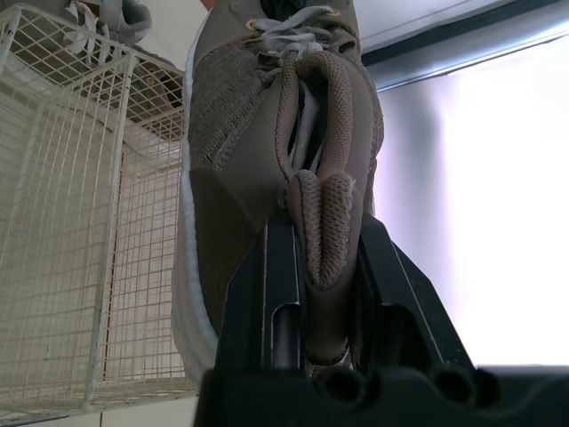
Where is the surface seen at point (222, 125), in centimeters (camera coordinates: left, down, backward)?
(2.1, -2.9, -11.6)

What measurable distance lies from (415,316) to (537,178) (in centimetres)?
87.8

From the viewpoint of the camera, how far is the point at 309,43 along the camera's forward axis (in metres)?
0.133

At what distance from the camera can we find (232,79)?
0.129 meters

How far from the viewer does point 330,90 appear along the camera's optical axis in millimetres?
100

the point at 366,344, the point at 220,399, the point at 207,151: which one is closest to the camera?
the point at 220,399

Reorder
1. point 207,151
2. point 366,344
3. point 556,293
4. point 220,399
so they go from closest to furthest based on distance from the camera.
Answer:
point 220,399
point 366,344
point 207,151
point 556,293

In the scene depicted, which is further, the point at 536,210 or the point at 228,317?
the point at 536,210

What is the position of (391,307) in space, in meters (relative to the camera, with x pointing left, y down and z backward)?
(-0.019, 0.017, -0.062)

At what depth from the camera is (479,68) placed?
0.880 meters

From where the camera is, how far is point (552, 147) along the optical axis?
0.756m

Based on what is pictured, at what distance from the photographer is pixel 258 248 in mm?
70

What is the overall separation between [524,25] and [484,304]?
0.684 metres

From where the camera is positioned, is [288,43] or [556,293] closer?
[288,43]

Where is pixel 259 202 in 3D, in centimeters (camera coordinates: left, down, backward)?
(0.7, -0.3, -9.1)

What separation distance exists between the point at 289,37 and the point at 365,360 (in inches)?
4.83

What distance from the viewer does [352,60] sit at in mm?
123

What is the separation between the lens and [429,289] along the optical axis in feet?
0.214

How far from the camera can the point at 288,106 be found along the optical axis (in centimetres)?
10.4

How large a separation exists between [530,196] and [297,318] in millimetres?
872

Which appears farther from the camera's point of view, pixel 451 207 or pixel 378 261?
pixel 451 207

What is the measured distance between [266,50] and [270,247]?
0.097 meters
